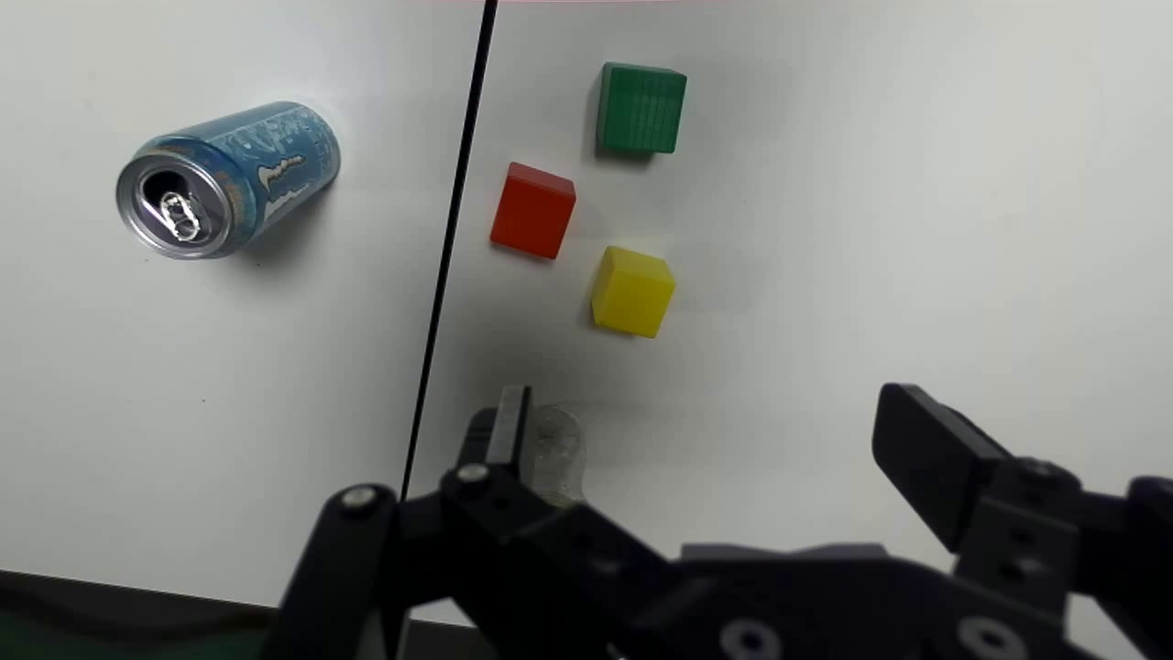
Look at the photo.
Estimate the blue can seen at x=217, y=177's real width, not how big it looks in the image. around 68mm
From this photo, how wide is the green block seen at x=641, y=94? around 53mm
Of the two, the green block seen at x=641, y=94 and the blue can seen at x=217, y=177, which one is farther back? the green block
